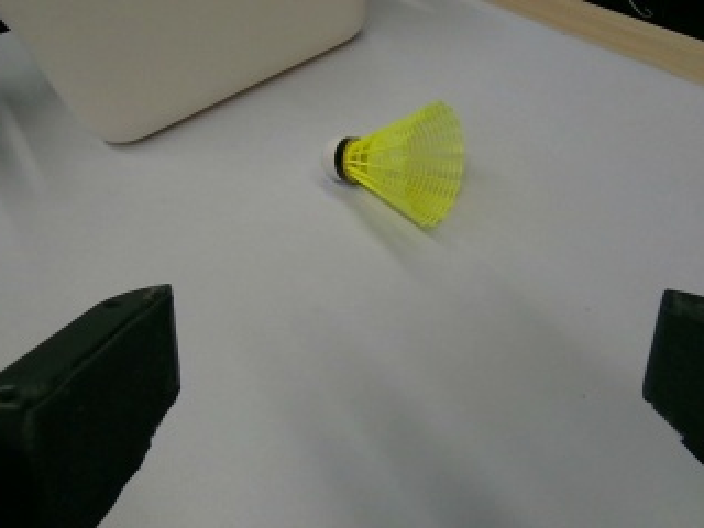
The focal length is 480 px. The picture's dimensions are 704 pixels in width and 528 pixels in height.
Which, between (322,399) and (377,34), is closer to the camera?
(322,399)

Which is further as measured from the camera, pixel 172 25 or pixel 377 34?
pixel 377 34

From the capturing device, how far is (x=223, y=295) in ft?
0.837

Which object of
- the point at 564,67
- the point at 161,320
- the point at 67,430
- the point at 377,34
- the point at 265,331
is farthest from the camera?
the point at 377,34

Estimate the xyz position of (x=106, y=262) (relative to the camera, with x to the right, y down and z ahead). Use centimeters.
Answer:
(-14.3, -0.1, 28.0)

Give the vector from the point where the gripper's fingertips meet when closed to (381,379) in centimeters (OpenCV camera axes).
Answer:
(0.2, 4.4, 10.3)

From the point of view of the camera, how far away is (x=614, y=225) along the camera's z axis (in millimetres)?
253

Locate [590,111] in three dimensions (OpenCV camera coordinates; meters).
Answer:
(0.160, -0.102, 0.315)

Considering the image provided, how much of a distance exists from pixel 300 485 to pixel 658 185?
0.248m

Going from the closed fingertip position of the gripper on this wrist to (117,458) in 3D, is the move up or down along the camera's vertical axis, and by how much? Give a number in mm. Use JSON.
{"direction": "down", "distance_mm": 21}

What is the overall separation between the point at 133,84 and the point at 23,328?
166 mm

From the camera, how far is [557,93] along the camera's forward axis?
0.331 m

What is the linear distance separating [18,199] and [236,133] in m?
0.152

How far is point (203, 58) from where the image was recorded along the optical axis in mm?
329

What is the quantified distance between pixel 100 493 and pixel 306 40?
1.192ft

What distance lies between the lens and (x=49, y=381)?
0.061 m

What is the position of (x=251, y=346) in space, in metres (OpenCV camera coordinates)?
(-0.049, 0.040, 0.234)

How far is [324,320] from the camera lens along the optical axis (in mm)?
238

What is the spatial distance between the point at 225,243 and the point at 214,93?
13.7 centimetres

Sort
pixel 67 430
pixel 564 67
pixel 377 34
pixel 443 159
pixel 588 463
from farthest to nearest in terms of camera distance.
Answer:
pixel 377 34 > pixel 564 67 > pixel 443 159 > pixel 588 463 > pixel 67 430

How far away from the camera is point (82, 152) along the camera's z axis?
0.350m

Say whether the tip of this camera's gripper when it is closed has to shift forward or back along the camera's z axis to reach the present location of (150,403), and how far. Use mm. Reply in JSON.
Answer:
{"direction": "back", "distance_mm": 31}

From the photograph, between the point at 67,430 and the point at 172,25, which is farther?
the point at 172,25

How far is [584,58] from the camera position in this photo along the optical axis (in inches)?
13.93

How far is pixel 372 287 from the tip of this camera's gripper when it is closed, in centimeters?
13.5

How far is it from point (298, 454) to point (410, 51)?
319 mm

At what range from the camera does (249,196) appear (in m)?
0.300
